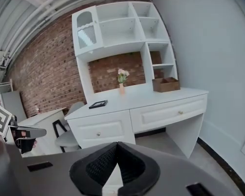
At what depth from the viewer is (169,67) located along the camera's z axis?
75.6 cm

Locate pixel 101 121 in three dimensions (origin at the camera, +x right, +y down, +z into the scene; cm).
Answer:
(-11.4, 12.7, 37.7)

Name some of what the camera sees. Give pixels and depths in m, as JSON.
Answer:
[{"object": "desk", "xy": [156, 99], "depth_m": 0.437}]

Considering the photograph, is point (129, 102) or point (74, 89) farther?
point (74, 89)

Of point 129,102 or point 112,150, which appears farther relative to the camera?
point 129,102

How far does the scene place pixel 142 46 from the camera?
747mm

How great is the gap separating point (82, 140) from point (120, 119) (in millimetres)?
314

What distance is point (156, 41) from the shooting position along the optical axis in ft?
2.106

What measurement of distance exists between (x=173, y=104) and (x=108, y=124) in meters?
0.378

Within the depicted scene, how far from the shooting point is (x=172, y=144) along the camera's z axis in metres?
0.788

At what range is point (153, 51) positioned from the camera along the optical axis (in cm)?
86.2

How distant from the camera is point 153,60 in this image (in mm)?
894

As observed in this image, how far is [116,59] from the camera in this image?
94.5cm

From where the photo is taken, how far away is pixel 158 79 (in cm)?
65.4

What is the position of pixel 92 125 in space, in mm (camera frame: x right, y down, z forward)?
(-169, 154, 382)

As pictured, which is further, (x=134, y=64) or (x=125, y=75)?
(x=134, y=64)

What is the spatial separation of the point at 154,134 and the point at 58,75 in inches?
71.74

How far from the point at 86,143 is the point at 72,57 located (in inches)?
45.36
